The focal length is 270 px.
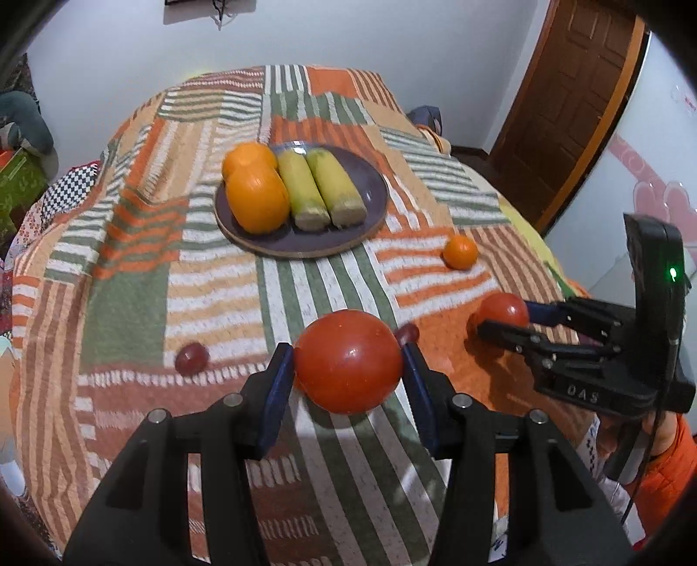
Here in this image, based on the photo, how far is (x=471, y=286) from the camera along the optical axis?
0.796ft

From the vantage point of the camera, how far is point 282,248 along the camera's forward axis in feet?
0.777

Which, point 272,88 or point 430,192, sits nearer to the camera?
point 430,192

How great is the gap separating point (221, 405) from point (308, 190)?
0.221 m

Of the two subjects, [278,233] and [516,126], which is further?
[516,126]

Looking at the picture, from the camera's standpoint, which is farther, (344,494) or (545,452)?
(344,494)

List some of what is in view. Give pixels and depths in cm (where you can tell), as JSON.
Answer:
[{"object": "wooden door", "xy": [578, 109]}, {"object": "dark plate", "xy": [369, 191], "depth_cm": 29.7}, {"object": "red tomato", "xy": [347, 366], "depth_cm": 10.1}]

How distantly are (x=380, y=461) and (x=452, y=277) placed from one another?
18.0 cm

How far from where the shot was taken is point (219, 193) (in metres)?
0.259

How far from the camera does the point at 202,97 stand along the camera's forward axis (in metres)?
0.355

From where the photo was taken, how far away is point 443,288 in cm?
23.5

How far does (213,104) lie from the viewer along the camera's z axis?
35.9cm

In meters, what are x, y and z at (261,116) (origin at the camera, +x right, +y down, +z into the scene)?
(-0.154, -0.289, 0.387)

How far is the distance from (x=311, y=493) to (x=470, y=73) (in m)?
2.081

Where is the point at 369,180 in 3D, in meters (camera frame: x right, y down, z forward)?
(0.024, -0.120, 0.304)

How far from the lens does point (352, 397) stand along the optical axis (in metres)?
0.100

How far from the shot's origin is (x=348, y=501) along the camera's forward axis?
0.113 meters

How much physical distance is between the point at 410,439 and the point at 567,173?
2012 mm
